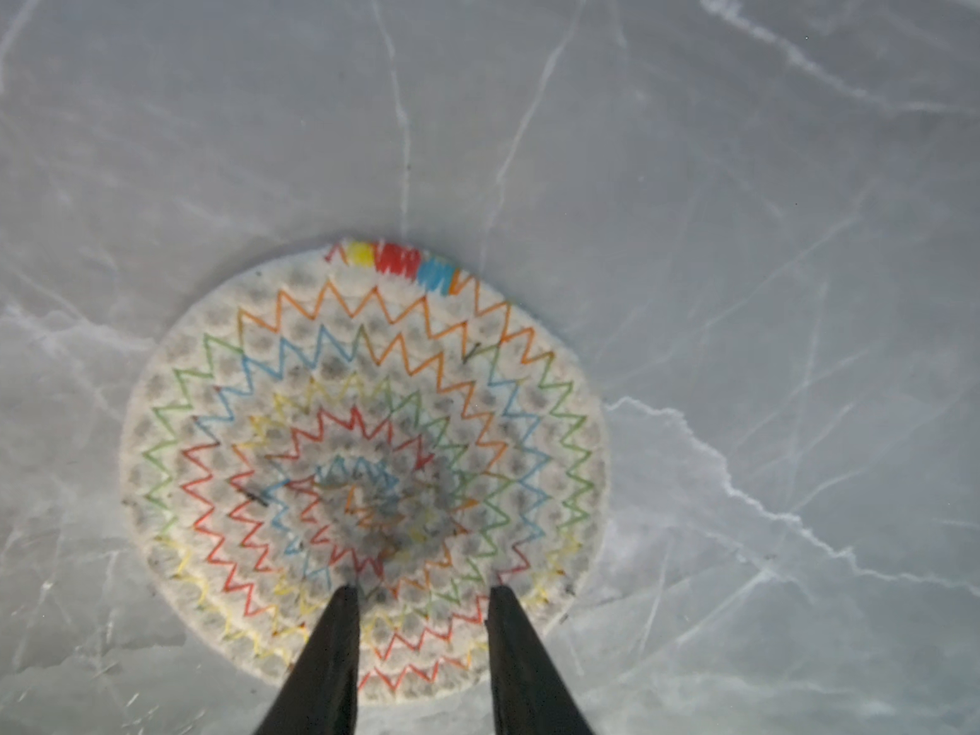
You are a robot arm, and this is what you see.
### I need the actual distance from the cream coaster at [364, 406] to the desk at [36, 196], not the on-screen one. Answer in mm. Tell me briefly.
I'd say 74 mm.

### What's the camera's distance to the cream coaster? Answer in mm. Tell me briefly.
87 mm.

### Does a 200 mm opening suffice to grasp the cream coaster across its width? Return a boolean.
true

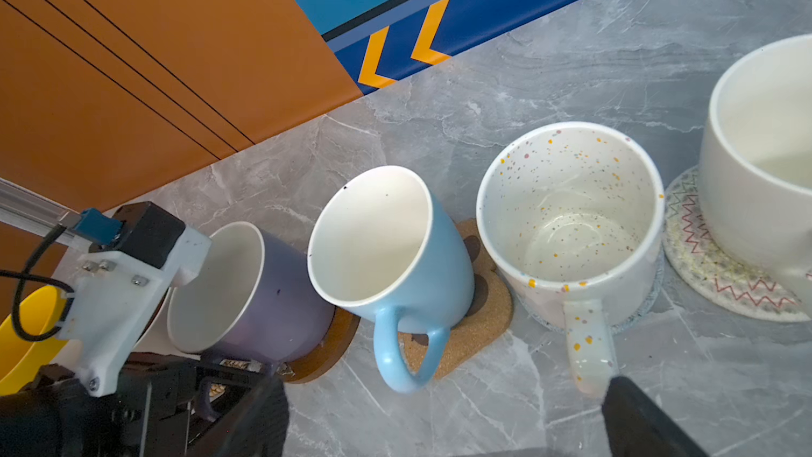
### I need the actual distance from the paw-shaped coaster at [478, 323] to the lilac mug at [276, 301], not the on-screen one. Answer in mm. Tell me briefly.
I'd say 142 mm.

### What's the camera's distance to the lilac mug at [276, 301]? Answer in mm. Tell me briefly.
250 mm.

